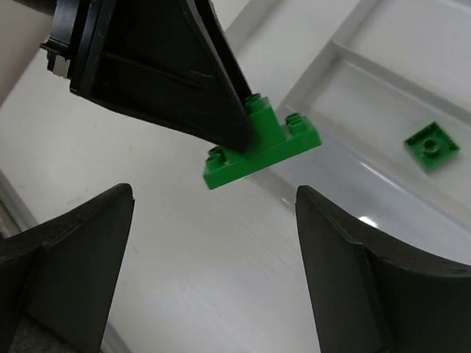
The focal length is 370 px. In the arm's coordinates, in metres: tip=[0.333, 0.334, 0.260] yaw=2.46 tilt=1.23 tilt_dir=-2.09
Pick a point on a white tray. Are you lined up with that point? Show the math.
White tray: pixel (374, 44)
Going straight down, the gripper lands at: (324, 238)
Gap right in the picture ≈ 0.069 m
Gap up in the picture ≈ 0.193 m
Picture right, in the arm's axes = (cos(yaw), sin(yaw)) = (cos(2.46), sin(2.46)) = (-0.777, 0.630)
Picture up, in the arm's axes = (-sin(yaw), cos(yaw)) = (-0.630, -0.777)
Move = gap right · picture right + gap up · picture up = 0.069 · (-0.777, 0.630) + 0.193 · (-0.630, -0.777) = (-0.175, -0.106) m
Goal = tip + move = (0.333, 0.334) + (-0.175, -0.106) = (0.158, 0.228) m
Length of the move = √((-0.175)² + (-0.106)²) = 0.205 m
Lined up (within 0.02 m)? 0.205 ≥ 0.02, so no
